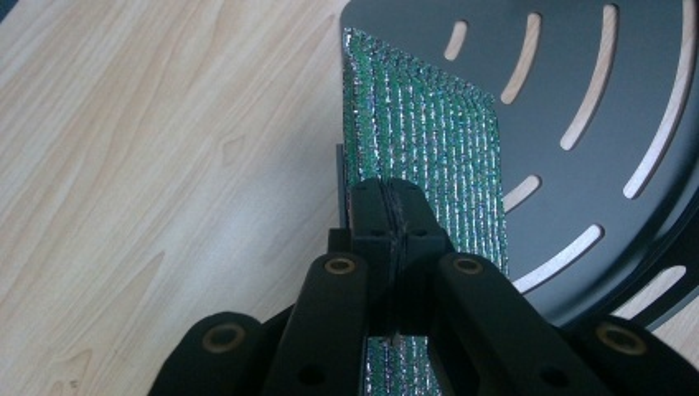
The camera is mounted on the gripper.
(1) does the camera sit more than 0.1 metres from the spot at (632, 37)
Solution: Yep
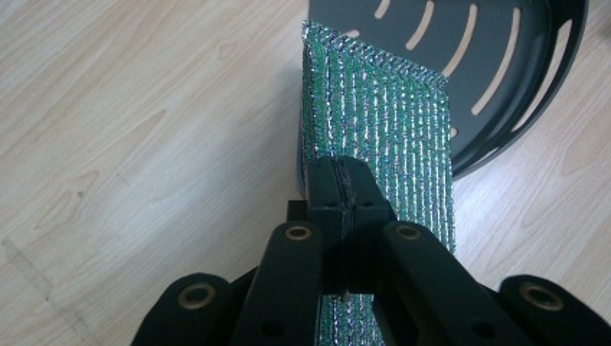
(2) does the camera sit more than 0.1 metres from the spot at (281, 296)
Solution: Nope
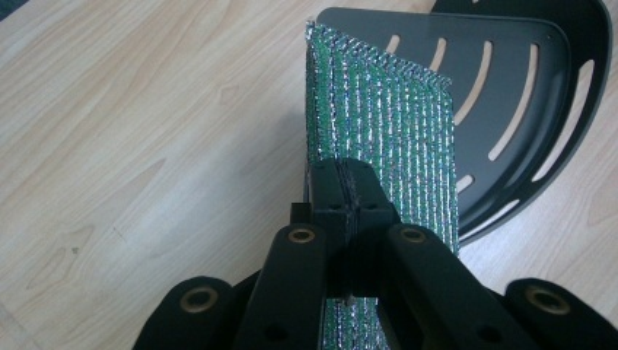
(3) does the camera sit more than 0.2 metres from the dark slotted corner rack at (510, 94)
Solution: Yep
